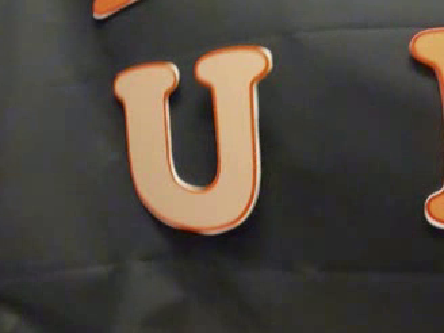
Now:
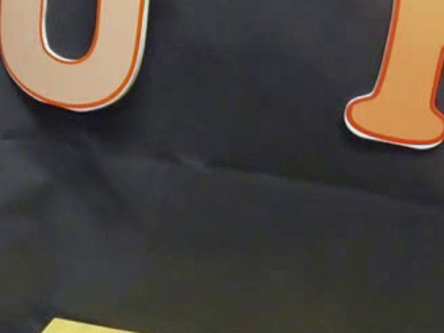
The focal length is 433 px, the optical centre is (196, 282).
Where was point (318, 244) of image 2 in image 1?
[419, 325]
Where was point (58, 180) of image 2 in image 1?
[194, 295]
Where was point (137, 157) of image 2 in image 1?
[263, 268]
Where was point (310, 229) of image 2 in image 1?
[410, 313]
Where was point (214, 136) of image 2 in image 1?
[322, 244]
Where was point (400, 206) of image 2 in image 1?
out of view
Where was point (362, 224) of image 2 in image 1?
out of view
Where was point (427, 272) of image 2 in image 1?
out of view
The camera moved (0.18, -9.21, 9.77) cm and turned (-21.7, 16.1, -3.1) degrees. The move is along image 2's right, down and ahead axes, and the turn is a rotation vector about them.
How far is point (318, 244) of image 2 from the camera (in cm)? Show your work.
Same point in image 1: (419, 325)
Lens distortion: too large to triangulate
Estimated depth: about 53.3 cm
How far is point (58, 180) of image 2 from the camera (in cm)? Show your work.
Same point in image 1: (194, 295)
Lens distortion: too large to triangulate
Estimated depth: about 53.2 cm
